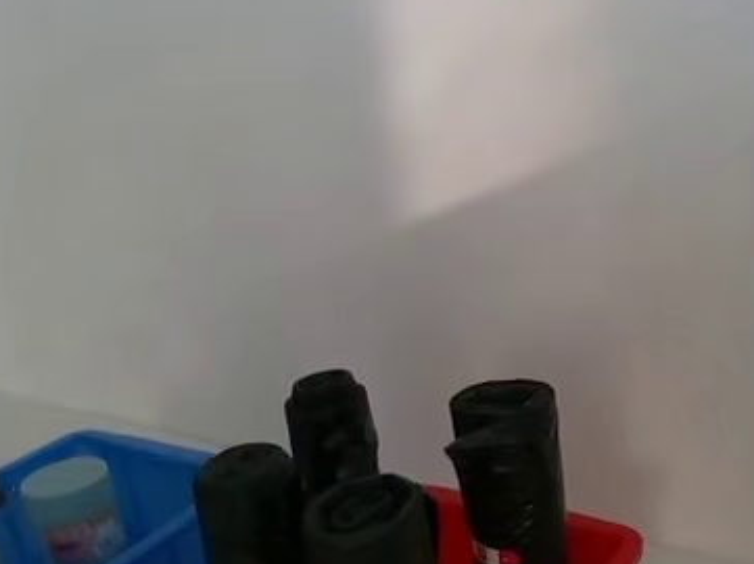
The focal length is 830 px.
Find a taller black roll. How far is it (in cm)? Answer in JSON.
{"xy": [331, 429], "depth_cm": 39.1}
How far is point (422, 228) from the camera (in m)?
0.534
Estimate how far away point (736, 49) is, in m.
0.406
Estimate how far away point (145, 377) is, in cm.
72.7
